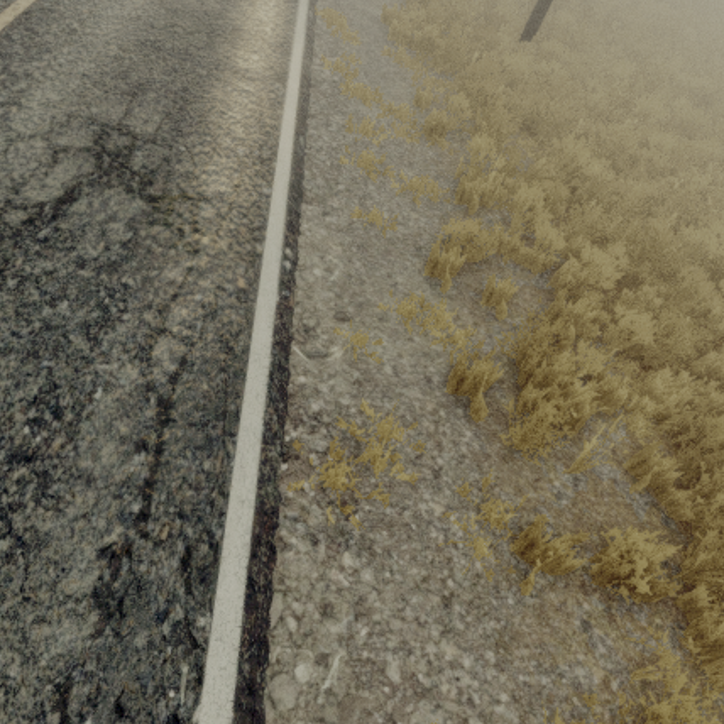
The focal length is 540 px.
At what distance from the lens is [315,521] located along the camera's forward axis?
3.56 meters

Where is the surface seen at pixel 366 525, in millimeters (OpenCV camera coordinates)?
(18, 1150, 3690)

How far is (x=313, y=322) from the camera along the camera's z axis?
4.93 metres

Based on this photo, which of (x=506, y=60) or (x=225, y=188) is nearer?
(x=225, y=188)

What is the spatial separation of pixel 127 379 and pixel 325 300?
2130mm

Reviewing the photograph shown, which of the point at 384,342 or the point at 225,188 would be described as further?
the point at 225,188

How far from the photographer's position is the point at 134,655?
8.31 feet

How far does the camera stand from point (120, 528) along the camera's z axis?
2.95 metres

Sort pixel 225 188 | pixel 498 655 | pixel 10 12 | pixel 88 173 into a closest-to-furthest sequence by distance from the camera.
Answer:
pixel 498 655 → pixel 88 173 → pixel 225 188 → pixel 10 12

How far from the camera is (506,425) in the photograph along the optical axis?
4.79m

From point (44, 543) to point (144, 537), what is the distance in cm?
53

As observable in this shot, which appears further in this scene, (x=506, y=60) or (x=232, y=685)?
(x=506, y=60)

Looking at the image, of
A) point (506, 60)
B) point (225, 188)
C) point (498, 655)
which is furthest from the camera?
point (506, 60)

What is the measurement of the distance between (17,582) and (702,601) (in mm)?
4456

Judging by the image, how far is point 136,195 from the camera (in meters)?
5.14

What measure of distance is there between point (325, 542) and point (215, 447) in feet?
3.21

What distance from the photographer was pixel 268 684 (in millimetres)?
2766

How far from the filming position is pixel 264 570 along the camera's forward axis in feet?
10.4

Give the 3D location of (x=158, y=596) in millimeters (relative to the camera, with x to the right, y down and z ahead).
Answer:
(-1131, 1301, 2773)

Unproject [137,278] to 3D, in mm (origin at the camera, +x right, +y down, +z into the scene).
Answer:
(-1865, -675, 4396)

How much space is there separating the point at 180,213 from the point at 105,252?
0.94 metres

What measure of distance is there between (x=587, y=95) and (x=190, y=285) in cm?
1023

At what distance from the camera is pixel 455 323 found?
5.57m
